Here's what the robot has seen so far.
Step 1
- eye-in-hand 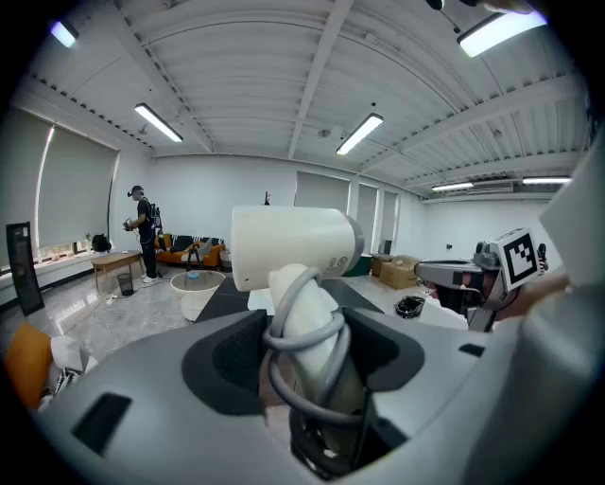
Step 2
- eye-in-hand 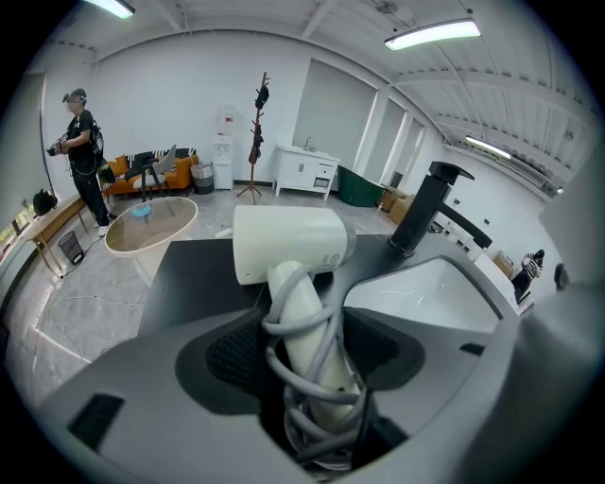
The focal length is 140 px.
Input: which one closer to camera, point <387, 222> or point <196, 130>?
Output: point <196, 130>
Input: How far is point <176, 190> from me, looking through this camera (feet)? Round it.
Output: 5 ft
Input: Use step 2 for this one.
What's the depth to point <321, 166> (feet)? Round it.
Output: 7 ft
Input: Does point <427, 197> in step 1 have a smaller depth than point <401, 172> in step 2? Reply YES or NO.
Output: NO
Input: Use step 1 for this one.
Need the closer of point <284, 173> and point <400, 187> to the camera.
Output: point <284, 173>
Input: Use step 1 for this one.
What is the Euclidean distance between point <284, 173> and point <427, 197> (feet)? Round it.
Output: 16 ft
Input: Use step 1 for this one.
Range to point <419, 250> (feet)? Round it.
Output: 14 ft
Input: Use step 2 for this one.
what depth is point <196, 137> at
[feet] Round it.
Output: 5 ft
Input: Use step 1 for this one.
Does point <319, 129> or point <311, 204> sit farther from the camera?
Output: point <311, 204>
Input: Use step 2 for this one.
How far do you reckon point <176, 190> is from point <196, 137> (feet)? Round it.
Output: 3 ft
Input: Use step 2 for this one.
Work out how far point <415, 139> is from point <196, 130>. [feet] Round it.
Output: 16 ft
